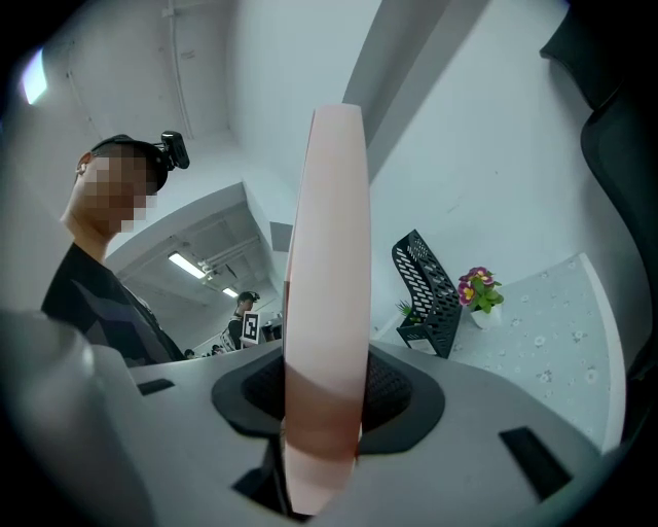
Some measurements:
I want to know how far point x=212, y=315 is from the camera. 433.7 centimeters
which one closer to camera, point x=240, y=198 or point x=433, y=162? Point x=433, y=162
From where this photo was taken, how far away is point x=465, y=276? 29.2 centimeters
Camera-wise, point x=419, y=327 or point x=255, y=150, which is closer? Point x=419, y=327
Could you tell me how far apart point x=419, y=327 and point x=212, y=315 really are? 593.9 centimeters
